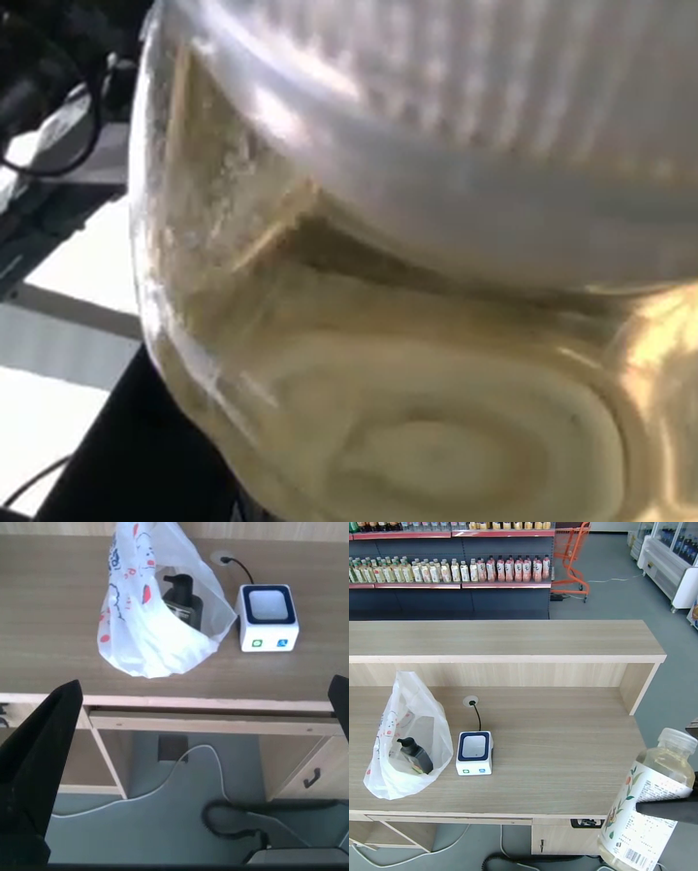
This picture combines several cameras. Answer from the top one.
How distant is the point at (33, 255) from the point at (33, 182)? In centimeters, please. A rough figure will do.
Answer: The distance is about 7cm.
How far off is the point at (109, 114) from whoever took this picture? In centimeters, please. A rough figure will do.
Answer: About 61cm.
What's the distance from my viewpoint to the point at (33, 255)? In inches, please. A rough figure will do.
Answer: Roughly 28in.
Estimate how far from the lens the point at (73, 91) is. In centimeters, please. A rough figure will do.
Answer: Roughly 61cm.
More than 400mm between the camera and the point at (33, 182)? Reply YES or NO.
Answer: YES
